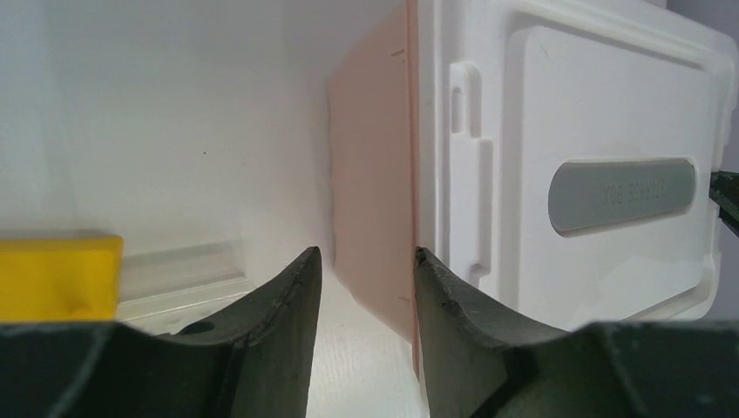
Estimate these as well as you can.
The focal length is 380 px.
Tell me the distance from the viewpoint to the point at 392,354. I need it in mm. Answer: 325 mm.
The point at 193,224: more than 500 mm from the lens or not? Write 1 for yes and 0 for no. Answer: 0
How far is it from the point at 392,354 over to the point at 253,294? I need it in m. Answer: 0.256 m.
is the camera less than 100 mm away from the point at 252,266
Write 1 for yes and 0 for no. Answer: 0
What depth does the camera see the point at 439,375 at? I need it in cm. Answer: 9.0 cm.
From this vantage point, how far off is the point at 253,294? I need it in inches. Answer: 3.8 in.
